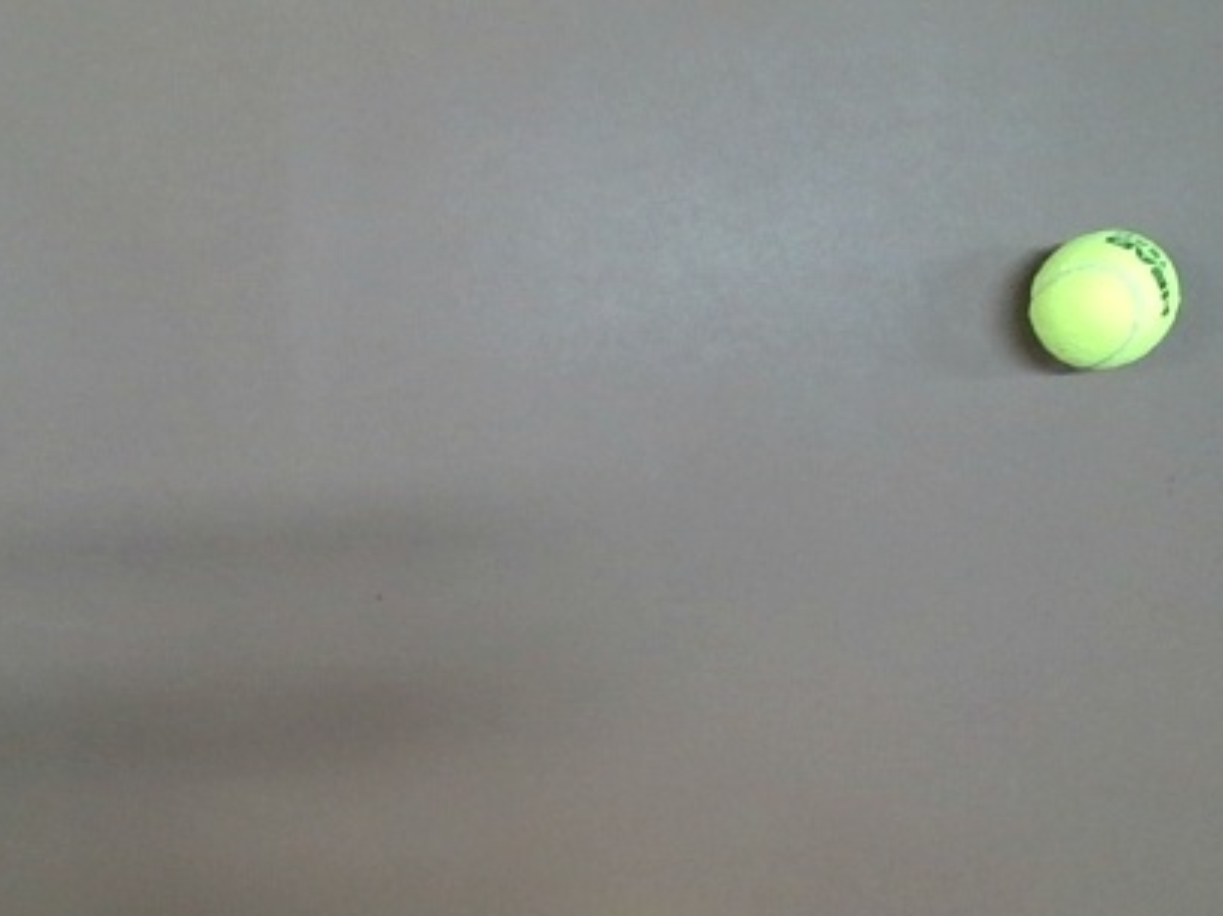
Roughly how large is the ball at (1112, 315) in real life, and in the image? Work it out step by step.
True size ≈ 6.3 cm
Edges: (1076, 242), (1133, 358)
Size in the image = sqrt((1133 - 1076)^2 + (358 - 242)^2) = 129 px
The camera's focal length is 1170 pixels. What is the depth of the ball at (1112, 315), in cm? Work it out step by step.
Depth = focal length * true size / size in the image = 1170 * 6.3 / 129 = 57.1 cm
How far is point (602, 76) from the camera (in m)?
0.586
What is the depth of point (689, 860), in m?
0.670
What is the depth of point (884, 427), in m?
0.618
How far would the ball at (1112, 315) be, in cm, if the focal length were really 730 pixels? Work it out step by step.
Depth = focal length * true size / size in the image = 730 * 6.3 / 129 = 35.7 cm
